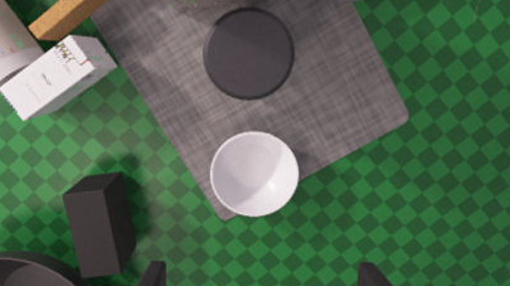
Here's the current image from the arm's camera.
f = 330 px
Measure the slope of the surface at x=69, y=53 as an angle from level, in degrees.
0
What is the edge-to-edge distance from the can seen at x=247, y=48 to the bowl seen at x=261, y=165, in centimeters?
4.3
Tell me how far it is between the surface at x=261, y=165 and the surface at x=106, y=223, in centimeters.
17.9
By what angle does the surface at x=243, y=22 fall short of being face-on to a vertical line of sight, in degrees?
0
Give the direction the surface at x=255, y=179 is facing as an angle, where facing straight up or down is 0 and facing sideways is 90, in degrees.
1
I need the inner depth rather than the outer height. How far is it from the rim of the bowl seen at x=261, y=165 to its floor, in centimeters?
3.1
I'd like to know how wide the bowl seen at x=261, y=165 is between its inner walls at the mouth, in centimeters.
9.1
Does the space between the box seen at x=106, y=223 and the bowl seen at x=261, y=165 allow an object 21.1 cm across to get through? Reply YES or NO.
NO.
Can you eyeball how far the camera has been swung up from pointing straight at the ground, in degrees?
15
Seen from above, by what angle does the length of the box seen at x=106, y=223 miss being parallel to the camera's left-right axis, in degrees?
83
